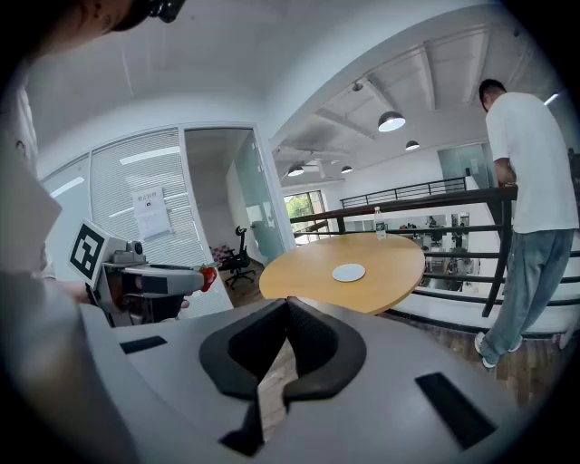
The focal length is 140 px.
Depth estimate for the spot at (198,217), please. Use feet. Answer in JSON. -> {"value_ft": 4.0}
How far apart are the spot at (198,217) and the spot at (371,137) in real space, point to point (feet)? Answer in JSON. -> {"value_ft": 22.9}
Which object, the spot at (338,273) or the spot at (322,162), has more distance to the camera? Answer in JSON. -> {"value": "spot at (322,162)"}
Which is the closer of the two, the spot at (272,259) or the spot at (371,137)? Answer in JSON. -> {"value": "spot at (272,259)"}
